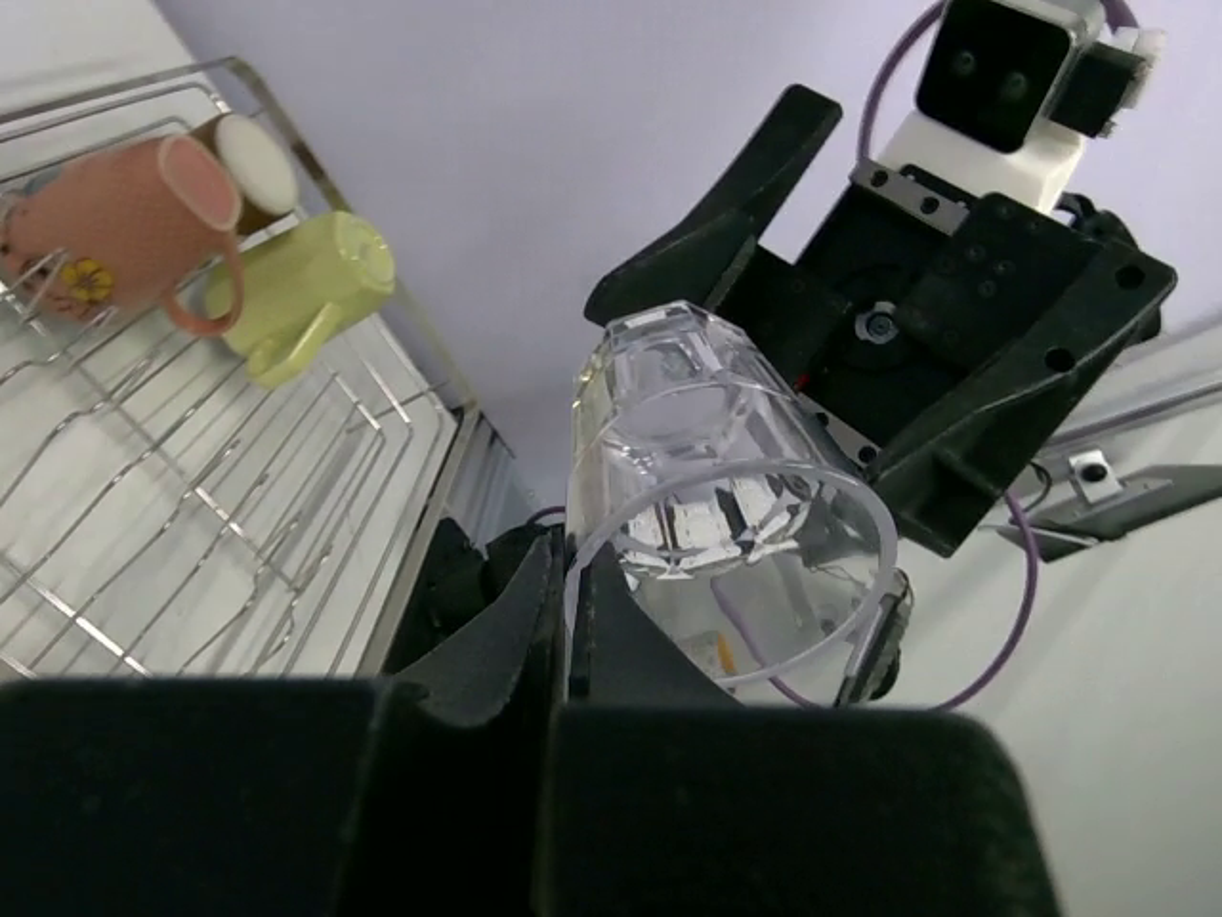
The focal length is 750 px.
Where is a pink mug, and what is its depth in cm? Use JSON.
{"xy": [138, 214], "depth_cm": 37.2}
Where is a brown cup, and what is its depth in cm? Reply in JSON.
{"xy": [256, 161], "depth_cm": 47.1}
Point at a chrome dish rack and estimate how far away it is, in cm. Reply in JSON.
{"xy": [205, 524], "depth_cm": 47.9}
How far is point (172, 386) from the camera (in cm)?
49.2
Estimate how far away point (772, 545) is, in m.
0.156
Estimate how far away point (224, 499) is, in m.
0.500
